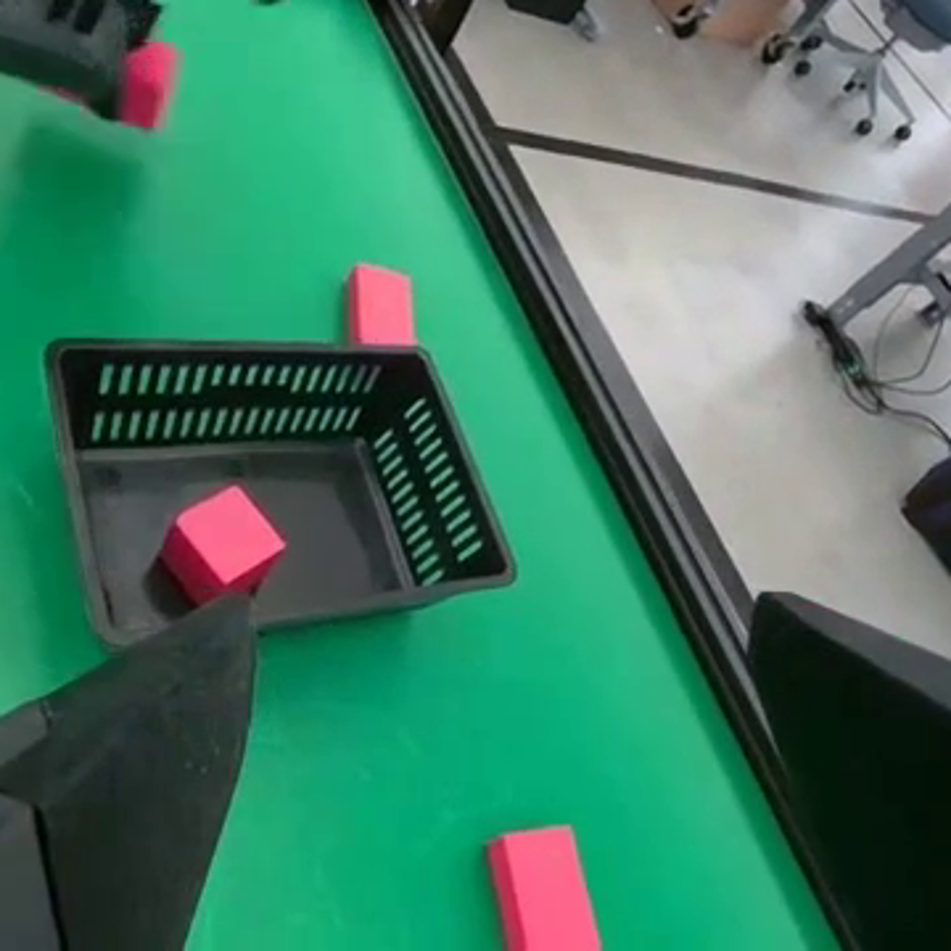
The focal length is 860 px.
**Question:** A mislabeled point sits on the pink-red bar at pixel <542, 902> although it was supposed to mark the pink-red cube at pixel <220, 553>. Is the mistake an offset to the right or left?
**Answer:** right

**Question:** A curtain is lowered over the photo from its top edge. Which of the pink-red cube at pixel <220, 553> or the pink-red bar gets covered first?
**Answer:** the pink-red cube

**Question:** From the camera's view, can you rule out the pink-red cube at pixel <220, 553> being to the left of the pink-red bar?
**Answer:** no

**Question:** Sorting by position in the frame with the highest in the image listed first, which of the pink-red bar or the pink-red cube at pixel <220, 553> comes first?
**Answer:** the pink-red cube

